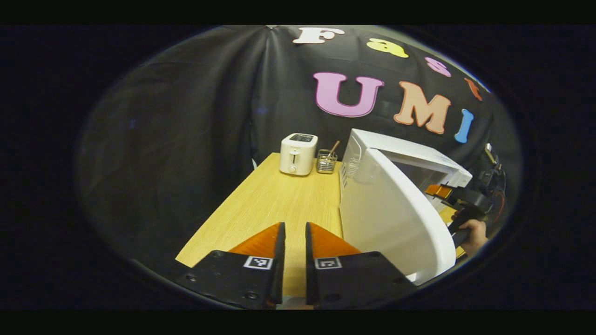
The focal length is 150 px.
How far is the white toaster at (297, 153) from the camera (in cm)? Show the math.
Actual span ≈ 12.5 cm
Opposite edges: (280, 150), (314, 156)
Span in pixels = √((314 - 280)² + (156 - 150)²) = 35 px
Distance from the camera = focal length × actual span / span in pixels = 150 × 12.5 / 35 = 53.6 cm
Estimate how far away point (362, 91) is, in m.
0.519
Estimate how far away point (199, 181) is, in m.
0.477
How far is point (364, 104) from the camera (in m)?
0.550
